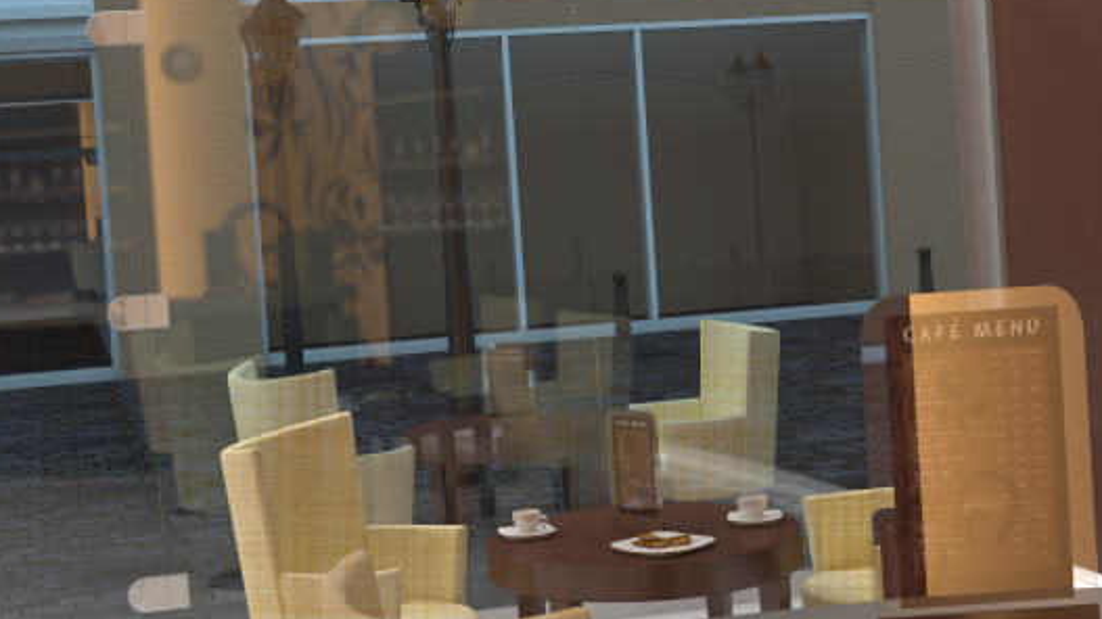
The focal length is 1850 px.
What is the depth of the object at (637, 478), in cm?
518.6
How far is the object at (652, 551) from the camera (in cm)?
490.6
